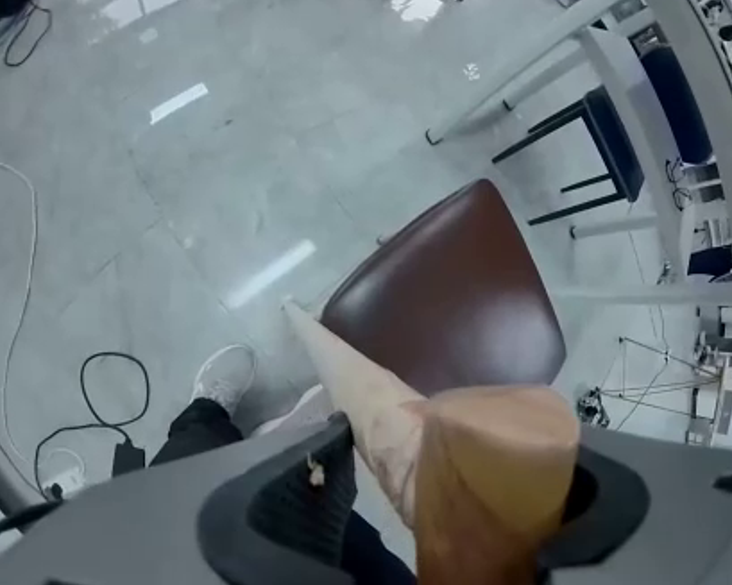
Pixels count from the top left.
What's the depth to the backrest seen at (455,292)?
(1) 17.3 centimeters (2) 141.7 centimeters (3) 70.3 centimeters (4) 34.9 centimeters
4
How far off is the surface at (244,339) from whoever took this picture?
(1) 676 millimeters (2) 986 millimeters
1
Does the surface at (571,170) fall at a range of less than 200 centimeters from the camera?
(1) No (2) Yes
2
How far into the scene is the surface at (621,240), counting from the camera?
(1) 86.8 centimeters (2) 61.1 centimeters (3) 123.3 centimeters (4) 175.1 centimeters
3
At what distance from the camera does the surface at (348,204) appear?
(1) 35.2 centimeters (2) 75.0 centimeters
2
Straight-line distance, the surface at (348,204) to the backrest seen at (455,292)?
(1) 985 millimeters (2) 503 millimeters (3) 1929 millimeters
2
